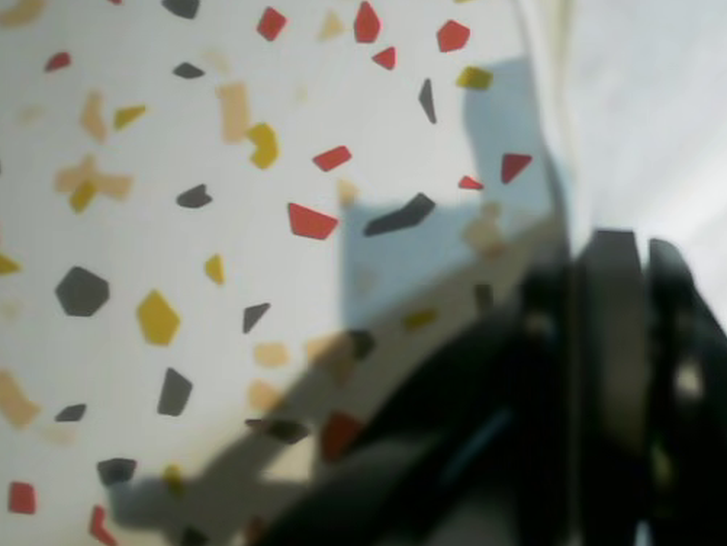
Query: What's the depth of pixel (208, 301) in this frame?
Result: 235 millimetres.
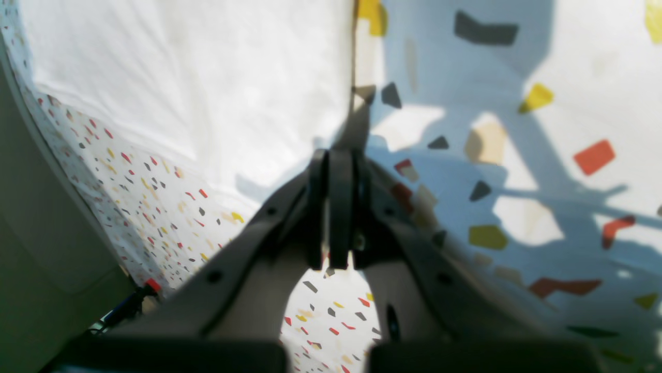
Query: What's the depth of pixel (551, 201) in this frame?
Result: 83 millimetres.
